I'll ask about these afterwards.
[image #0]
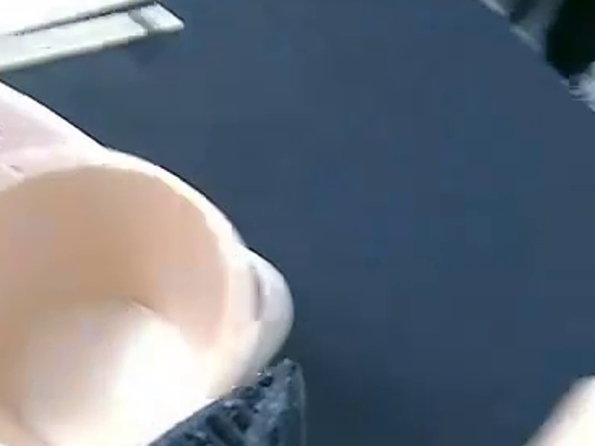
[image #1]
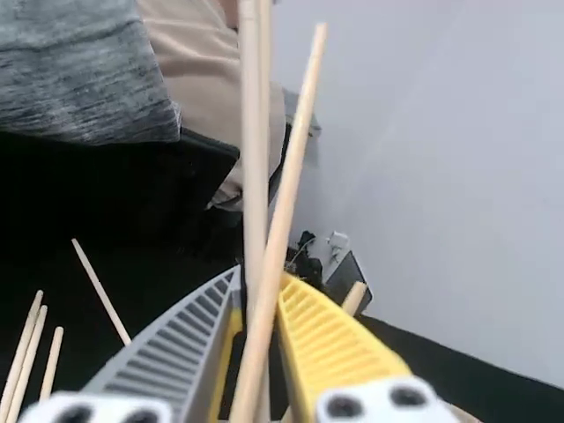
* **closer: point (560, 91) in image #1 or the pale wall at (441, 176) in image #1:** Point (560, 91) in image #1.
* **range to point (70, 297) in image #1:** 33.8 centimeters.
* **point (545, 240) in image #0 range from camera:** 39.0 centimeters.
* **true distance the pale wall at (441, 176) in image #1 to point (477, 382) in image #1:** 62.3 centimeters.
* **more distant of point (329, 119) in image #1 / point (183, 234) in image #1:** Point (329, 119) in image #1.
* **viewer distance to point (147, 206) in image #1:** 45.3 centimeters.
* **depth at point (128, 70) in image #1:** 32.4 centimeters.
